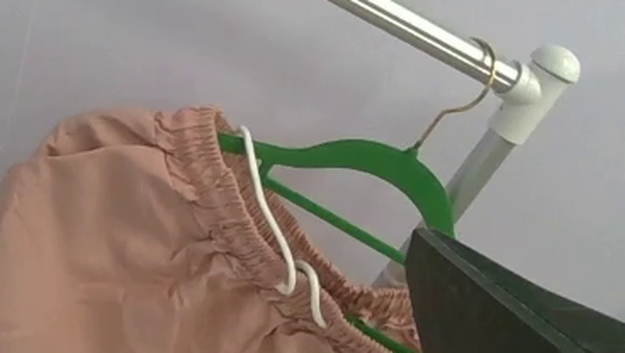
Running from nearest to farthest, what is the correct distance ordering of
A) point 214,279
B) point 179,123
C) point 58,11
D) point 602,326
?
point 602,326, point 179,123, point 214,279, point 58,11

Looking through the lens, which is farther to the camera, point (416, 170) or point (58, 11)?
point (58, 11)

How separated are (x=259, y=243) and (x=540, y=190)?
0.399 m

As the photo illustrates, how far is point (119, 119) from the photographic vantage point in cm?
45.7

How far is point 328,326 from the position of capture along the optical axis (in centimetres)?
49.7

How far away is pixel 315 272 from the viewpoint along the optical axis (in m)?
0.487

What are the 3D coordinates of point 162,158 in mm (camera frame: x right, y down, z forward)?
(-98, -11, 461)

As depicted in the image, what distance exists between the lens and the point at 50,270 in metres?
0.479

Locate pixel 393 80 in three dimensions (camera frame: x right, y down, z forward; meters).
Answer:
(0.070, -0.087, 0.673)

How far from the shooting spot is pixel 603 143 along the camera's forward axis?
2.463 ft

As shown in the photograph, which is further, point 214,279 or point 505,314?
point 214,279

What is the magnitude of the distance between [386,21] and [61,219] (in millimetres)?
243

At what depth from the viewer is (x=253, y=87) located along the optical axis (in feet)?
2.143

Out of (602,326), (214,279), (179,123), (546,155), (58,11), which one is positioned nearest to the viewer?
(602,326)

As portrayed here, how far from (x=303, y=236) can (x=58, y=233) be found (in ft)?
0.542

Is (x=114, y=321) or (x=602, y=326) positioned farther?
(x=114, y=321)

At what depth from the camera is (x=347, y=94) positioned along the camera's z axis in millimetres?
672

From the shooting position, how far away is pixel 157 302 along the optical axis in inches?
19.84

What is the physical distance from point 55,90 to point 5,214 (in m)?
0.207

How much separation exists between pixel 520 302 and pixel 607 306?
815 mm

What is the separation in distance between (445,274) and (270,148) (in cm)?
35.2

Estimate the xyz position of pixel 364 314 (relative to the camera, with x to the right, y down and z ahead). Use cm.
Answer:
(3.4, 9.6, 52.3)

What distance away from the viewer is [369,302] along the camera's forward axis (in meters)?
0.515
